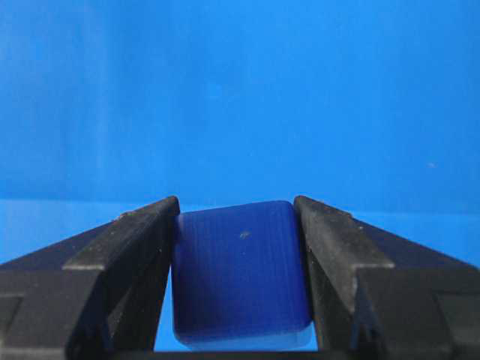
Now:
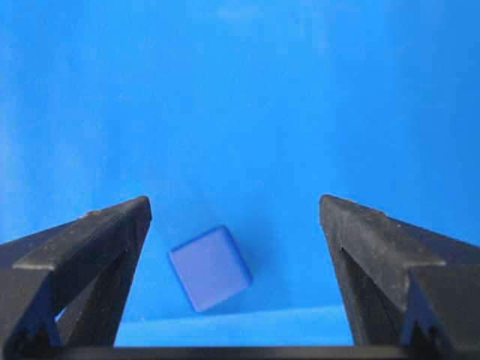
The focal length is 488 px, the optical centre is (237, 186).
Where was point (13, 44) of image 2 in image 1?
out of view
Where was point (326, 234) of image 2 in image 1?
on the gripper
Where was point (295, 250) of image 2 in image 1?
[350, 160]
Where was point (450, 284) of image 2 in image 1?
on the gripper
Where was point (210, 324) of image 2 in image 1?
hidden
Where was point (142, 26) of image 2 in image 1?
out of view
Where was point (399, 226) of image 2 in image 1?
on the gripper
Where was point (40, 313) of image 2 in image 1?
on the gripper
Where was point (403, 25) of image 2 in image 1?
out of view
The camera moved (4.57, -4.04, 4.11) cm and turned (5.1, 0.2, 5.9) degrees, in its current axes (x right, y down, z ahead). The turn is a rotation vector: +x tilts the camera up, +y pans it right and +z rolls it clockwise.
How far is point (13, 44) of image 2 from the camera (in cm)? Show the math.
Same point in image 1: out of view, so can't triangulate
Depth by eye ≈ 35.7 cm
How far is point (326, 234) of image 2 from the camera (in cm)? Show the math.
Same point in image 1: it moves with the camera, so can't triangulate
Depth by eye ≈ 15.0 cm
